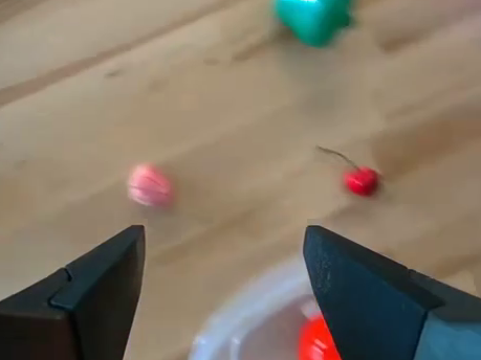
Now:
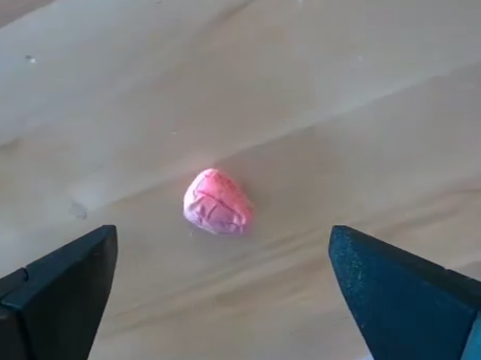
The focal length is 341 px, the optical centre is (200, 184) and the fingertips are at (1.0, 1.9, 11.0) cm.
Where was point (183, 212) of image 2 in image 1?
[130, 196]
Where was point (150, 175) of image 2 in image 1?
[110, 176]
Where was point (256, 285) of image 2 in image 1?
[183, 244]
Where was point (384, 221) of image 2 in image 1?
[256, 194]
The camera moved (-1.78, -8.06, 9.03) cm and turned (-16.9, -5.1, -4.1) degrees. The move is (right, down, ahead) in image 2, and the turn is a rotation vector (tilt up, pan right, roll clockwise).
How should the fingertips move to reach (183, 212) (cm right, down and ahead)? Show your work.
Match in image 1: (130, 196)
Lens distortion: small
Corrected for the turn = (130, 196) rotated by (16.9, 5.1, 4.1) degrees = (162, 90)
Disparity in y = 90 - 212 = -122 px
Pixels from centre = 90 - 184 = -94 px
Depth = (focal length * move down - pixels from centre * move ahead) / disparity = (341 * (-8.06) - (-94) * 9.03) / (-122) = (-2748.46 - (-848.82)) / (-122) = -1899.64 / (-122) = 15.6 cm
Right of the camera = (x - centre x) * depth / focal length = (183 - 200) * 15.6 / 341 = -0.8 cm
Down from the camera = (y - centre y) * depth / focal length = (212 - 184) * 15.6 / 341 = 1.3 cm
Offset = (right, down, depth) - fingertips = (-0.8, 1.3, 15.6) - (1.0, 1.9, 11.0) = (-1.8, -0.6, 4.6) cm
Would the fingertips close on that exact spot? no
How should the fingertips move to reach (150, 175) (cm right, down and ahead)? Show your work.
Match in image 1: (110, 176)
Lens distortion: small
Corrected for the turn = (110, 176) rotated by (16.9, 5.1, 4.1) degrees = (143, 67)
Disparity in y = 67 - 175 = -108 px
Pixels from centre = 67 - 184 = -117 px
Depth = (focal length * move down - pixels from centre * move ahead) / disparity = (341 * (-8.06) - (-117) * 9.03) / (-108) = (-2748.46 - (-1056.51)) / (-108) = -1691.95 / (-108) = 15.7 cm
Right of the camera = (x - centre x) * depth / focal length = (150 - 200) * 15.7 / 341 = -2.3 cm
Down from the camera = (y - centre y) * depth / focal length = (175 - 184) * 15.7 / 341 = -0.4 cm
Offset = (right, down, depth) - fingertips = (-2.3, -0.4, 15.7) - (1.0, 1.9, 11.0) = (-3.3, -2.3, 4.7) cm
Would the fingertips close on that exact spot? no
